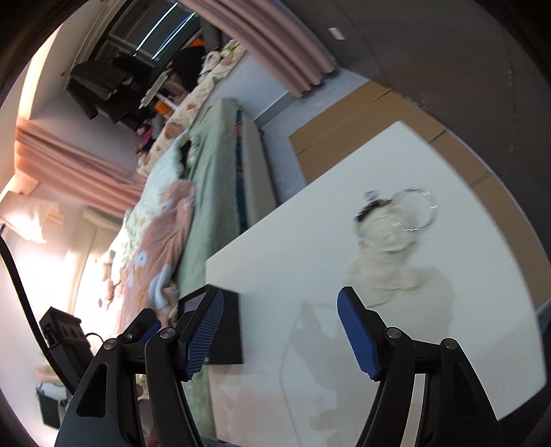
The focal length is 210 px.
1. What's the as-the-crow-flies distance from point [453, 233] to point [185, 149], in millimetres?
1022
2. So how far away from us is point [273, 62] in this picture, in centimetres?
103.1
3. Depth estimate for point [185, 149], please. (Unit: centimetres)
86.8
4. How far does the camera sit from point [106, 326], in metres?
1.058
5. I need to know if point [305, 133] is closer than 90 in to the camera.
yep
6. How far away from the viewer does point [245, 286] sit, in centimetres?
31.7
